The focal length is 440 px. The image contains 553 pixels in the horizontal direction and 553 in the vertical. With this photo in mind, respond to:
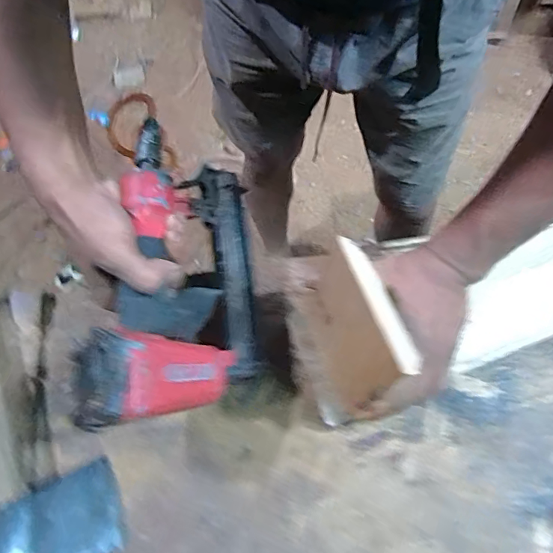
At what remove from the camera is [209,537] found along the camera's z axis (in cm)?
39.4

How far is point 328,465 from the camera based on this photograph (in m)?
0.422

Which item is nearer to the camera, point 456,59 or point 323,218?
point 456,59

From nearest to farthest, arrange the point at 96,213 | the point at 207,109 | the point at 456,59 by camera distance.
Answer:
the point at 96,213
the point at 456,59
the point at 207,109

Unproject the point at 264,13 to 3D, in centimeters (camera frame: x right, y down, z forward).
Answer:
(-1.4, -31.1, 49.8)

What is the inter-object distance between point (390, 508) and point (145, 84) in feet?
5.280

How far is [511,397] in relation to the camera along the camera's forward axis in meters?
0.459

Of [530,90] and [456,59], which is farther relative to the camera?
[530,90]

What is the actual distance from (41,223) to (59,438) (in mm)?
1114

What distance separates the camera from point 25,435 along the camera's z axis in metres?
0.407

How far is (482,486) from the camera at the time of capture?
0.425 m

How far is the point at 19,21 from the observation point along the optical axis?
29.8 cm

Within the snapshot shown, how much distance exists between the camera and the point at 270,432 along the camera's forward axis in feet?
1.400

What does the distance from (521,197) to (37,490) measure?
0.456 meters

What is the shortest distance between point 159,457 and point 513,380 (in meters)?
0.359

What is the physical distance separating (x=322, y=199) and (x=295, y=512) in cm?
103.1

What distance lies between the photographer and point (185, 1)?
172.8 centimetres

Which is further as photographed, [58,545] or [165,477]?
[165,477]

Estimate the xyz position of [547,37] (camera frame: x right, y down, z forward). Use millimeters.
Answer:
(1002, -887, 1577)

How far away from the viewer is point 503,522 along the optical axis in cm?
41.4

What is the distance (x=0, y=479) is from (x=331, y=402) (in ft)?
0.914

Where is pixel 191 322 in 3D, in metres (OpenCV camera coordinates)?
(-0.070, 0.037, 0.372)

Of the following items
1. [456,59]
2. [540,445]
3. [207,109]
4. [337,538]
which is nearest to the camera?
[337,538]
